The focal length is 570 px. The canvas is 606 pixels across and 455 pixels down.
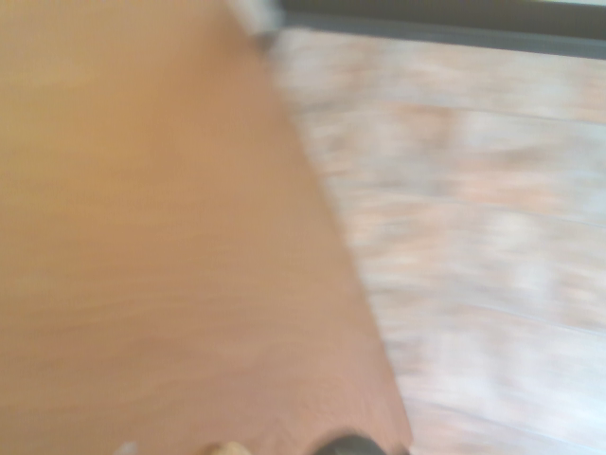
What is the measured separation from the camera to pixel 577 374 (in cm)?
104.7

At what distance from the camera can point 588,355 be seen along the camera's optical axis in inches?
41.35

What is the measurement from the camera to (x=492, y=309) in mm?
1108

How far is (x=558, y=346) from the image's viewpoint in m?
1.07

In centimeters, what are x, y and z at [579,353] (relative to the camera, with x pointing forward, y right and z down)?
(105.5, 50.1, 23.8)

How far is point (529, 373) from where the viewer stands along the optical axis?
106.6cm

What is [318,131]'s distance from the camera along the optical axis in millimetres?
1259

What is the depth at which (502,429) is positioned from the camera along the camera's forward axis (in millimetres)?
1048

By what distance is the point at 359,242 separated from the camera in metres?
1.18

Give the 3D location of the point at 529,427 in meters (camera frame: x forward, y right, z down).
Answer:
(1.040, 0.405, 0.368)

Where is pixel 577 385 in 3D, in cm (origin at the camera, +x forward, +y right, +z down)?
(104.2, 49.0, 29.3)

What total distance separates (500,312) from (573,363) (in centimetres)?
15.1

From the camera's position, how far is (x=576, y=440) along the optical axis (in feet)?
3.34
